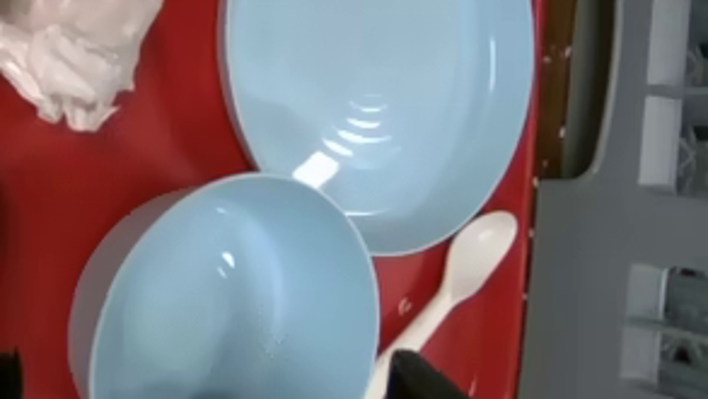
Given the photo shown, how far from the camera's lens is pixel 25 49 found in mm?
223

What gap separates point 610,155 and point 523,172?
48 millimetres

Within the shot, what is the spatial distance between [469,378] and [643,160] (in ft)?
0.458

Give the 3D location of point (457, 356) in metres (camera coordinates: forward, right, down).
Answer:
(0.420, 0.049, 0.078)

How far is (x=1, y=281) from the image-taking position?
0.825 ft

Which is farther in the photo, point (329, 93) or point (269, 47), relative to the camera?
point (329, 93)

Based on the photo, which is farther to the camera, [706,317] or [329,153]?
[706,317]

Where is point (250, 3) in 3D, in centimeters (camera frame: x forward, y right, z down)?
(30.7, -4.2, -7.8)

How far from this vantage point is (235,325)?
1.049ft

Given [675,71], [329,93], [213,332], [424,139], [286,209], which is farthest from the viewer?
[675,71]

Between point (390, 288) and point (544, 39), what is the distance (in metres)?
0.171

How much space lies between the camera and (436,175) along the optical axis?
389 millimetres

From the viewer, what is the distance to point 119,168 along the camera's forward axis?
0.908 ft

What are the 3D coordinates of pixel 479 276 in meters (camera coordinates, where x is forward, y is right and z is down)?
(0.411, 0.059, 0.037)

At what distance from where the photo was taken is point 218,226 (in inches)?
11.85

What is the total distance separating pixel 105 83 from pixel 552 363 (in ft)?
1.005

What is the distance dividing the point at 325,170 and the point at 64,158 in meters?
0.119

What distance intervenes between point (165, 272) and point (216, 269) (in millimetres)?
23

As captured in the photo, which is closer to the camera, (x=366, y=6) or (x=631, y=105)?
(x=366, y=6)

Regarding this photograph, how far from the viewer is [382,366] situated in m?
0.369

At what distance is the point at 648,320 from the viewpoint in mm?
419

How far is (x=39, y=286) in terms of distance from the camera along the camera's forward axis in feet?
0.856

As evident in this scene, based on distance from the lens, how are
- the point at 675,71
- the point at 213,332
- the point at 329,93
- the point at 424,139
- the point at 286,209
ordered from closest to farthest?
the point at 286,209 → the point at 213,332 → the point at 329,93 → the point at 424,139 → the point at 675,71
